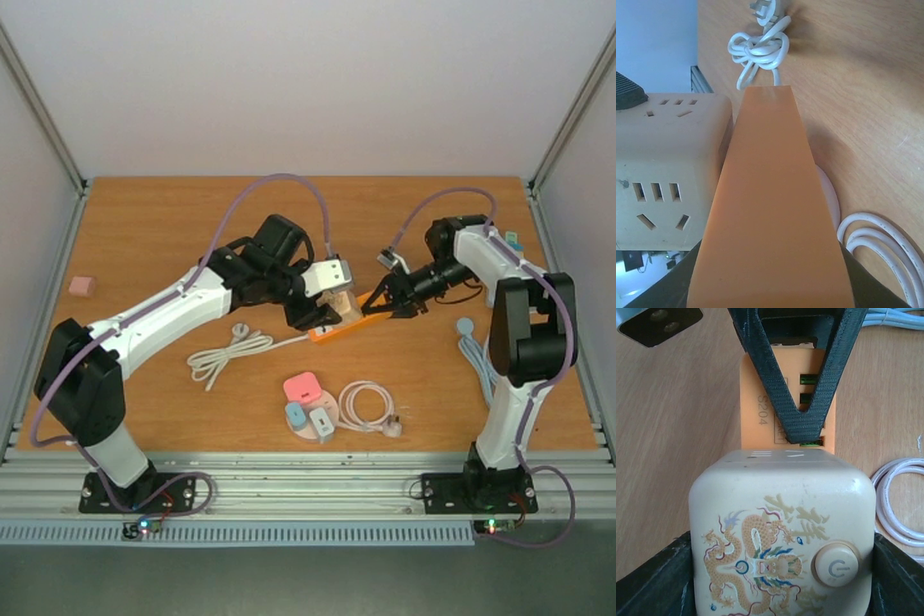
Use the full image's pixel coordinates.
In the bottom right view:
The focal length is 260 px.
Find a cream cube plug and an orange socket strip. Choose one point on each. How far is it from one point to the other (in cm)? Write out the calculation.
Cream cube plug: at (780, 523), depth ≈ 7.3 cm
Orange socket strip: at (754, 408), depth ≈ 12.9 cm
Offset across the image ≈ 4.5 cm
Depth offset = 12.9 − 7.3 = 5.6 cm
Total distance = √(offset across the image² + depth offset²) = √(4.5² + 5.6²) = 7.2 cm
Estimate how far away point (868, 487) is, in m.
0.08
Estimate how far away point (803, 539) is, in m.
0.07
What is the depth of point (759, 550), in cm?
7.3
